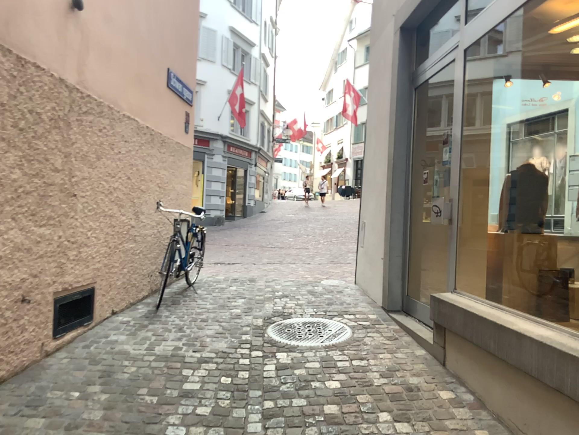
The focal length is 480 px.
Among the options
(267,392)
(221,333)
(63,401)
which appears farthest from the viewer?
(221,333)

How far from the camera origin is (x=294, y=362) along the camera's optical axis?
3406 mm

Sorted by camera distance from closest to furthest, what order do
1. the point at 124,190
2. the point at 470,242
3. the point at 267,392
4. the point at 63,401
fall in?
the point at 63,401 → the point at 267,392 → the point at 124,190 → the point at 470,242

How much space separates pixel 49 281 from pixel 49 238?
0.29 meters

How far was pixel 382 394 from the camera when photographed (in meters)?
2.85

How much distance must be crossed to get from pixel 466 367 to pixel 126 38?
386 cm

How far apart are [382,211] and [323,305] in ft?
3.76

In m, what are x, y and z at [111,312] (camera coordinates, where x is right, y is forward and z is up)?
(-1.58, 4.37, -0.86)

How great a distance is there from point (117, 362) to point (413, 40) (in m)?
3.75

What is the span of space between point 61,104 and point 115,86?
90 cm

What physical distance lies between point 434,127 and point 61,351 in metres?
3.77

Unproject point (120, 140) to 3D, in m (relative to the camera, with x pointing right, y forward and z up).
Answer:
(-1.48, 4.31, 0.69)

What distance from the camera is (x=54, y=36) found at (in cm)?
321

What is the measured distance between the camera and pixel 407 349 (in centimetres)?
361

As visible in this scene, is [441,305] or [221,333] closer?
[441,305]

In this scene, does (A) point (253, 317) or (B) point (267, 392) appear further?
(A) point (253, 317)

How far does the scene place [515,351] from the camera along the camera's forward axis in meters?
2.29

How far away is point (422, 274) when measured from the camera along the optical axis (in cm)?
458

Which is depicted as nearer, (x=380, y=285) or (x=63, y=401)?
(x=63, y=401)

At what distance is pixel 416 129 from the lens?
4.62 m

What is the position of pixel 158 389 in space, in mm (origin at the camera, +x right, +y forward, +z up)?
(-763, 2895, -1035)

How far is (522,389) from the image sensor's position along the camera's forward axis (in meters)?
2.25

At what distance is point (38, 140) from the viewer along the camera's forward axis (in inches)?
121
